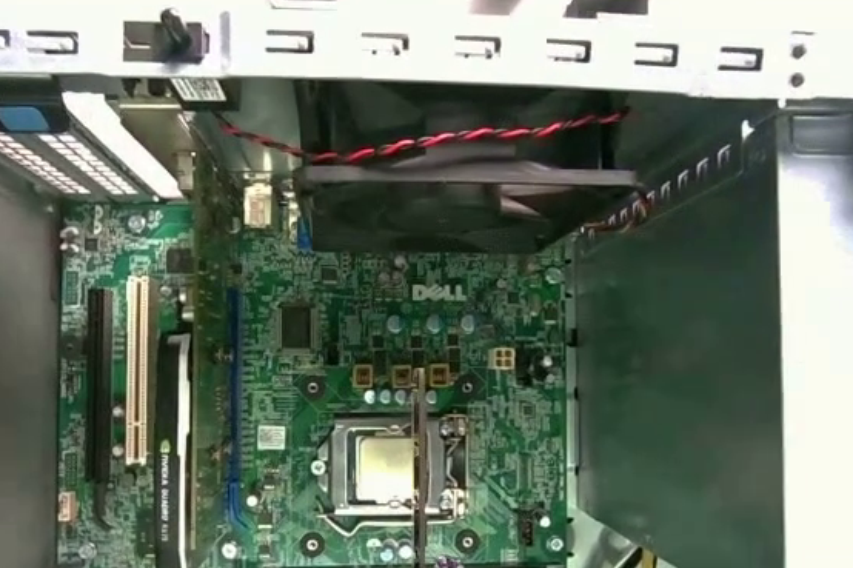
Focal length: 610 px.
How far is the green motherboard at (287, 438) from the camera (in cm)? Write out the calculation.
Physical size ≈ 24.4 cm
Opposite edges: (58, 432), (564, 446)
Size in pixels = √((564 − 58)² + (446 − 432)²) = 506 px
Depth = focal length × physical size / size in pixels = 610 × 24.4 / 506 = 29.4 cm
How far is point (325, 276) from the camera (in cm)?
29.6
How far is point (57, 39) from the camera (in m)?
0.138
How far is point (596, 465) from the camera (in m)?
0.287
